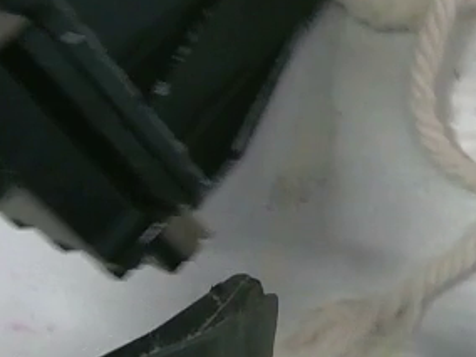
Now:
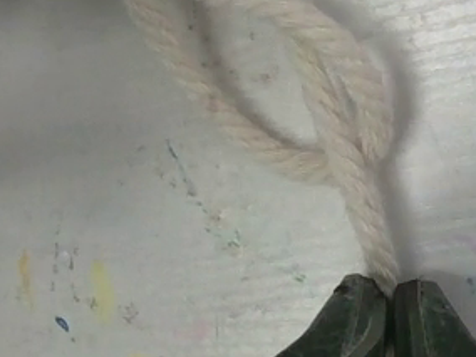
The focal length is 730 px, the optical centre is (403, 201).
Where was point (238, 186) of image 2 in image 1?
out of view
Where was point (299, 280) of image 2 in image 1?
out of view
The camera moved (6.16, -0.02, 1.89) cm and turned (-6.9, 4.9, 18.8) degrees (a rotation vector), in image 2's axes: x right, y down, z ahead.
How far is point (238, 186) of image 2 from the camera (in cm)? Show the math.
In image 1: out of view, so can't triangulate
Depth by eye ≈ 15.7 cm
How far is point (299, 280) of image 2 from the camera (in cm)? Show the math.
In image 1: out of view, so can't triangulate
Depth by eye ≈ 15.8 cm
